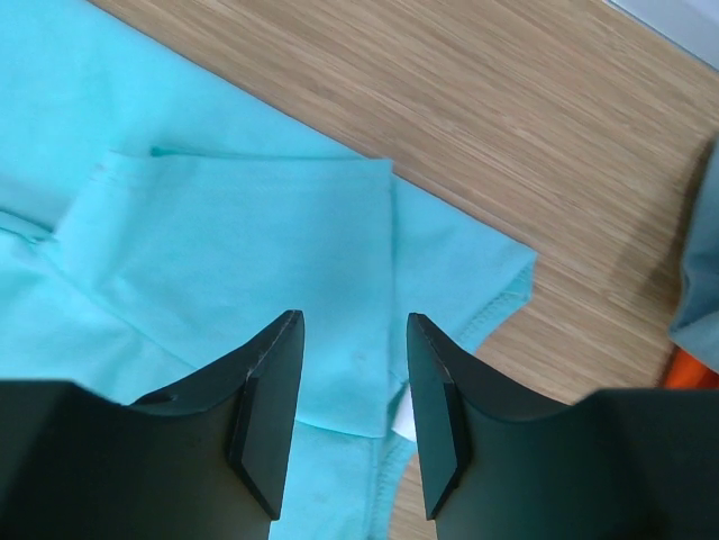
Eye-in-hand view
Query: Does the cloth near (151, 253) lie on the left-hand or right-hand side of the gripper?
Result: left
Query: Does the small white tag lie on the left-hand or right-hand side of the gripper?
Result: right
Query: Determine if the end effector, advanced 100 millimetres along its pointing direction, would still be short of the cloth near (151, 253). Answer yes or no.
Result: No.
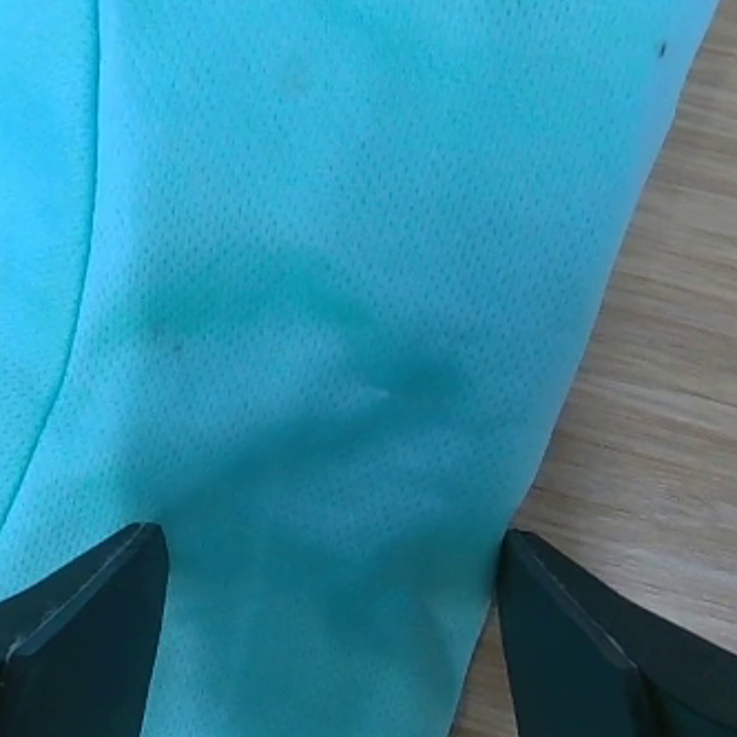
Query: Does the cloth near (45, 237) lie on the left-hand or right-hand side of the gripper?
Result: left
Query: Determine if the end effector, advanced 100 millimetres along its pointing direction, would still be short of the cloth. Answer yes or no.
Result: No.
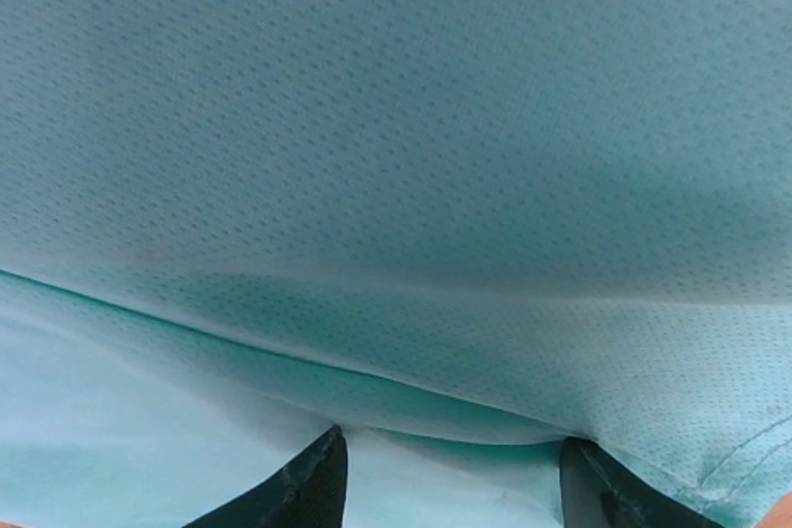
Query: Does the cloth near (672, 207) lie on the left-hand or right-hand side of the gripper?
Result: right
